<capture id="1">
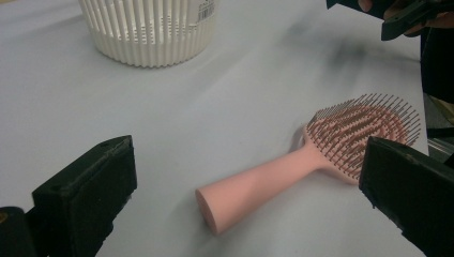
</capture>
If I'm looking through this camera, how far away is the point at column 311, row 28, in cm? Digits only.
39.0
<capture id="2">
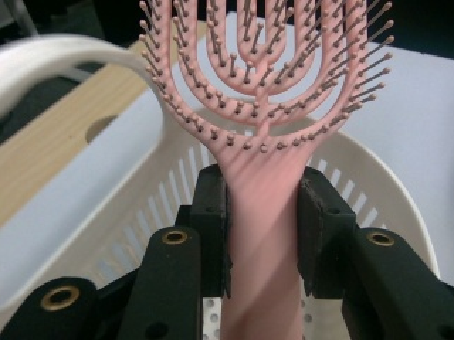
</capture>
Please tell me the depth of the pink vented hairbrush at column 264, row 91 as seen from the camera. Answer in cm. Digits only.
7.6
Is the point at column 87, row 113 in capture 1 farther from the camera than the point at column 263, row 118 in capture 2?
yes
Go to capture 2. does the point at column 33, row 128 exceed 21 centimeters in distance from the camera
yes
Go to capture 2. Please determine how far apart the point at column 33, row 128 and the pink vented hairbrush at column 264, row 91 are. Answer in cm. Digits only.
30.9
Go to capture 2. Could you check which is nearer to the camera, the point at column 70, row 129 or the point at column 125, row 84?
point at column 70, row 129
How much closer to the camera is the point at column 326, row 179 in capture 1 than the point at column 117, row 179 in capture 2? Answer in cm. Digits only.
4.9
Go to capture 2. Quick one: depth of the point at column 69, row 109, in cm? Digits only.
32.5
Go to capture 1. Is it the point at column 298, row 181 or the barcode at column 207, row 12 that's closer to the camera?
point at column 298, row 181
